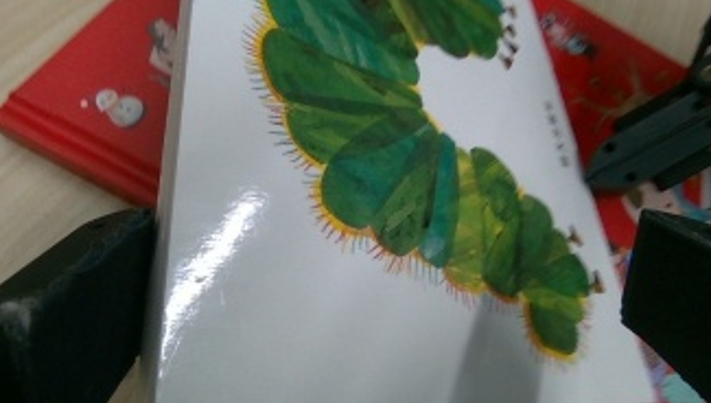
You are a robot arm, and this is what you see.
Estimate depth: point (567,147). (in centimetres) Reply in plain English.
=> Around 15.6 centimetres.
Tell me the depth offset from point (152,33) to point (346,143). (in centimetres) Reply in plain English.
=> Looks like -5.0 centimetres.
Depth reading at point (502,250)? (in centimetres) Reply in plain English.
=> The camera is 11.9 centimetres from point (502,250).
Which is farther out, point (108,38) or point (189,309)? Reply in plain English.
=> Looks like point (108,38).
